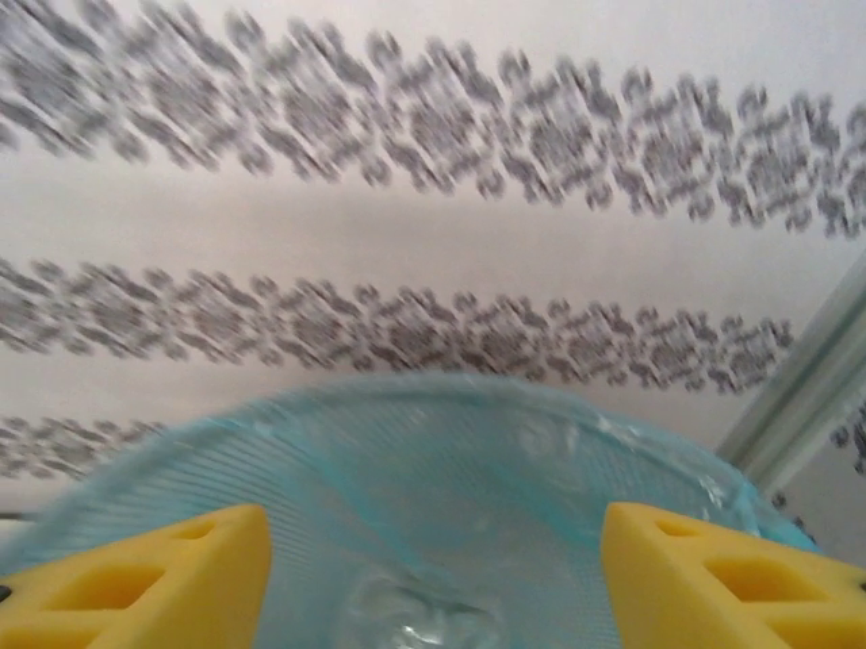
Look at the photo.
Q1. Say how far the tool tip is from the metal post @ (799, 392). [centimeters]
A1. approx. 36.7 cm

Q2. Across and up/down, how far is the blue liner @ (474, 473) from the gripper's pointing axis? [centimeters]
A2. right: 1.5 cm; down: 6.3 cm

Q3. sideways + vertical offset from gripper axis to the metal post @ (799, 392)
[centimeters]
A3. right: 25.1 cm; down: 12.4 cm

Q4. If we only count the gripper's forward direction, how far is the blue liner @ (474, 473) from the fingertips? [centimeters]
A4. approx. 8.8 cm

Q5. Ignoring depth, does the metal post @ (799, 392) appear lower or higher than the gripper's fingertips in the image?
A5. higher

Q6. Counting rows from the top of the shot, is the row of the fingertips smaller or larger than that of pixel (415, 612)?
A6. smaller

